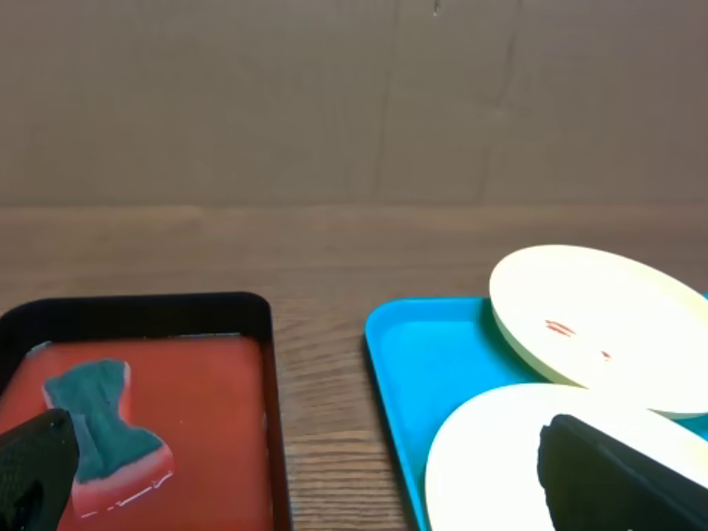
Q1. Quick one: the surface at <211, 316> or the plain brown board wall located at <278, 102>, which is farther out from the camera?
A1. the plain brown board wall located at <278, 102>

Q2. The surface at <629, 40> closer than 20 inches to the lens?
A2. no

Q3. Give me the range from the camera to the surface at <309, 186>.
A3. 618 millimeters

